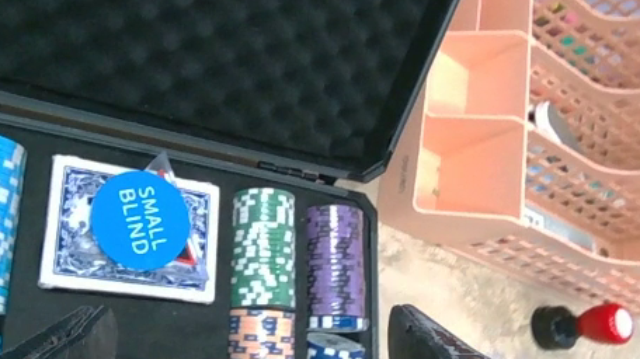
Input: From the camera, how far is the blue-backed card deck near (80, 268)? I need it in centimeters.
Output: 28.8 centimeters
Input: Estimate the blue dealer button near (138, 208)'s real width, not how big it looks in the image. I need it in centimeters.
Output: 4.8 centimeters
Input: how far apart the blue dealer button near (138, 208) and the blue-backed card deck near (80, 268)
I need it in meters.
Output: 0.040 meters
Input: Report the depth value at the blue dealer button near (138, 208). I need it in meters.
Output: 0.294 meters
